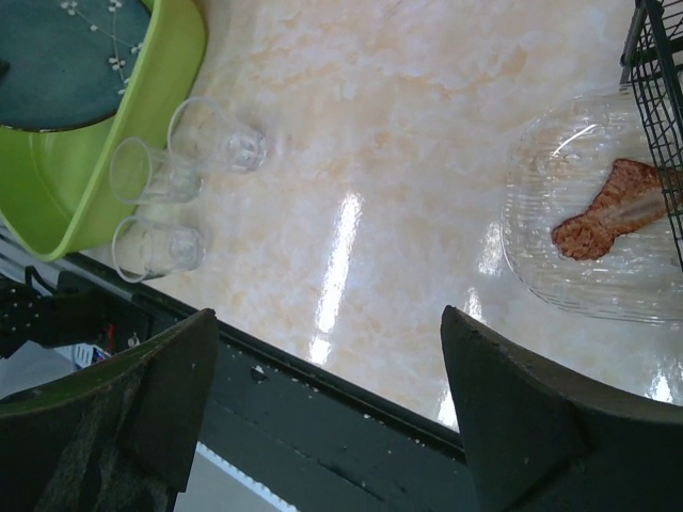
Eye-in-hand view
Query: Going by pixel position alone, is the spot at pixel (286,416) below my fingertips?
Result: yes
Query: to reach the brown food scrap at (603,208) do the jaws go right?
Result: yes
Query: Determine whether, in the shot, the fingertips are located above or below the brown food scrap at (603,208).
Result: below
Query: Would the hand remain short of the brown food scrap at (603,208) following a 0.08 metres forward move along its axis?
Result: yes
